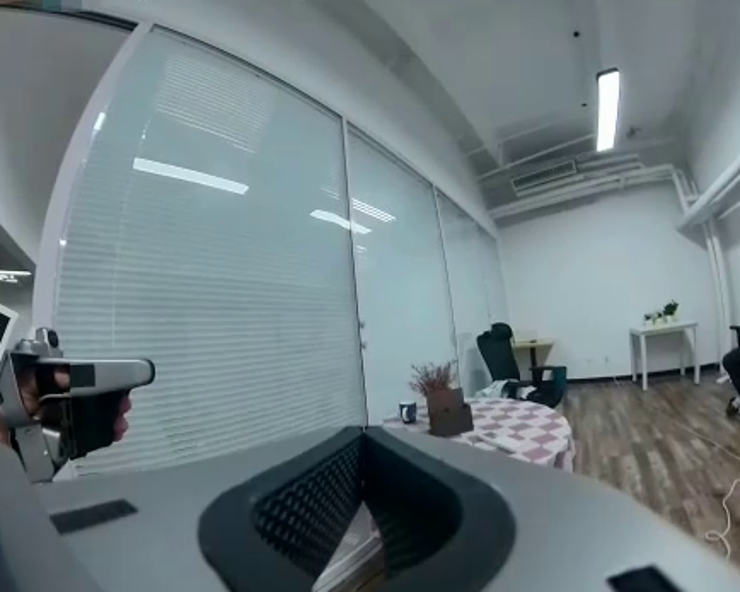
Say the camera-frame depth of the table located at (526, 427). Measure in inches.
32.9 inches
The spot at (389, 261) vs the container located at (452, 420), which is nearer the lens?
the container located at (452, 420)
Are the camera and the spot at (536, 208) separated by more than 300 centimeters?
yes
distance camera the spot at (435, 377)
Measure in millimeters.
1116 millimeters
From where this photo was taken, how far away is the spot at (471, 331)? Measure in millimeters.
2353 millimeters
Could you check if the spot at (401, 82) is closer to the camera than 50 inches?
no
